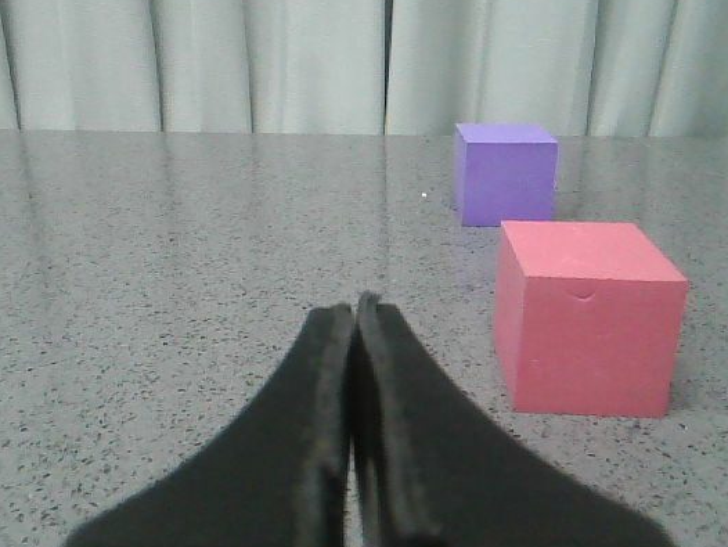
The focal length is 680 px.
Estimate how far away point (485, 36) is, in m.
0.703
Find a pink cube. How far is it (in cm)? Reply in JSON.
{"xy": [590, 297], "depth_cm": 25.5}
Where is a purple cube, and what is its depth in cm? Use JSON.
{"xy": [507, 161], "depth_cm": 45.4}
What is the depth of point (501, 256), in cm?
30.7
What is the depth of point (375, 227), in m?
0.468
